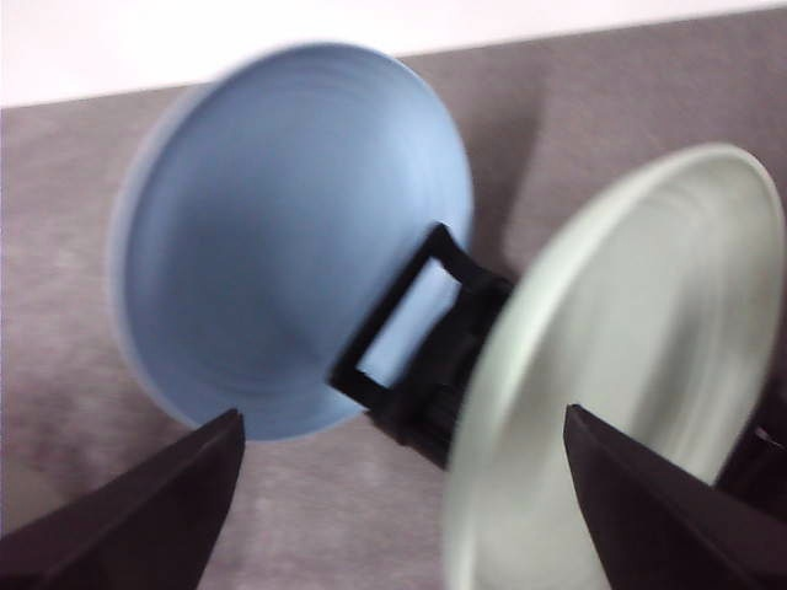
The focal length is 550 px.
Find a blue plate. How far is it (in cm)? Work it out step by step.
Pixel: (277, 202)
Endpoints: (168, 411), (392, 60)
Size in pixels = sqrt((392 - 168)^2 + (411 - 60)^2) = 416 px
True size ≈ 19.4 cm
Depth = focal length * true size / size in pixels = 550 * 19.4 / 416 = 25.6 cm
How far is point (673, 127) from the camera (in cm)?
36.8
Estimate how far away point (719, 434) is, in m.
0.236
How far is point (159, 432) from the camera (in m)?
0.400
